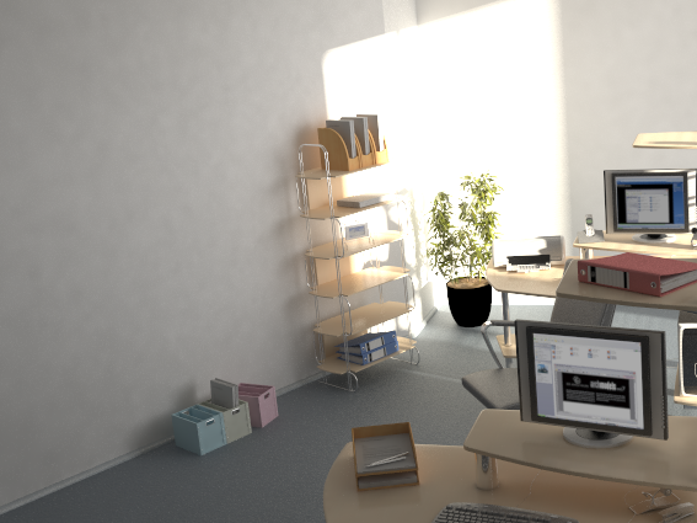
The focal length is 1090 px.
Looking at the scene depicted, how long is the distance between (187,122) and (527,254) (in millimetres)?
2157

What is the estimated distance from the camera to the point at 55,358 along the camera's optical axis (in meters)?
5.84

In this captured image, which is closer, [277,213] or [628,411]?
[628,411]

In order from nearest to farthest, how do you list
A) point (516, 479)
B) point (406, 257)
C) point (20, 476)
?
point (516, 479) → point (20, 476) → point (406, 257)

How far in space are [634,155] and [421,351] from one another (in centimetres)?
208

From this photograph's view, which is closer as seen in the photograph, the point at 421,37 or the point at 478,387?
the point at 478,387

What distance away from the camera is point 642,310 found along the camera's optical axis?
7.86 m

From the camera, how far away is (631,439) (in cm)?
372

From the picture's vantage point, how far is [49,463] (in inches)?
232

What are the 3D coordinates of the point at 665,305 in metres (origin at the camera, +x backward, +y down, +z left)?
(-3.25, 0.13, -0.95)

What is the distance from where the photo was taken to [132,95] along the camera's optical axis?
598cm

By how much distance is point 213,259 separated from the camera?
6494 mm

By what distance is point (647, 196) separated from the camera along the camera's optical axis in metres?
6.18

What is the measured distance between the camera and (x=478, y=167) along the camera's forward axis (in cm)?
813

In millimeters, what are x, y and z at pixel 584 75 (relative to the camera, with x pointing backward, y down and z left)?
(-7699, -1316, -1675)

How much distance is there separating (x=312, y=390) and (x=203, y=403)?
823 mm

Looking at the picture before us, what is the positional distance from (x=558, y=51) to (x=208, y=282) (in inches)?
121

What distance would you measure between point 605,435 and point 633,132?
4367 millimetres

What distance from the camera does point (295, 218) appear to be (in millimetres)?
6909

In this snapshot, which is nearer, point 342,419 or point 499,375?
point 499,375

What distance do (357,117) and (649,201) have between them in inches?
73.0

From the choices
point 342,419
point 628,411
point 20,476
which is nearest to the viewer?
point 628,411

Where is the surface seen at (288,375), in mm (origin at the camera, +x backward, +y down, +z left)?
(-7017, 735, 386)
